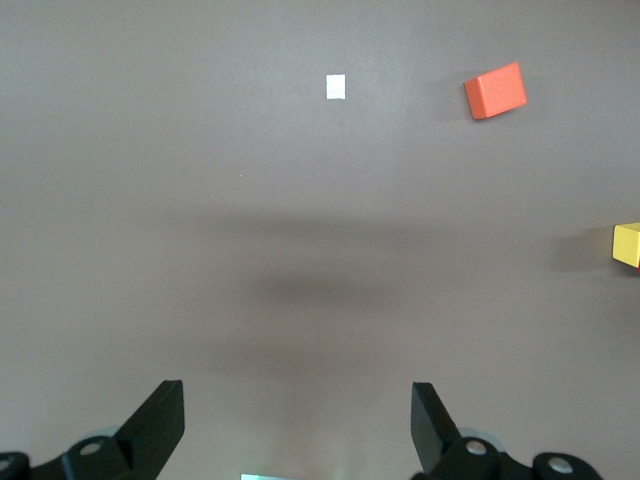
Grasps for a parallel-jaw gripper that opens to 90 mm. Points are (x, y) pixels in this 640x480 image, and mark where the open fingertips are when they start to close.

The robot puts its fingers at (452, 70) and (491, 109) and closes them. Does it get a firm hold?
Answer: No

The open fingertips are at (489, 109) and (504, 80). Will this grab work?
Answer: No

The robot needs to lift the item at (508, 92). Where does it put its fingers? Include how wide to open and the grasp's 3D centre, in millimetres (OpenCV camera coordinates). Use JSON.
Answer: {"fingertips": [[468, 124], [512, 60]], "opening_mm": 89, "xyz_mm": [209, -189, 482]}

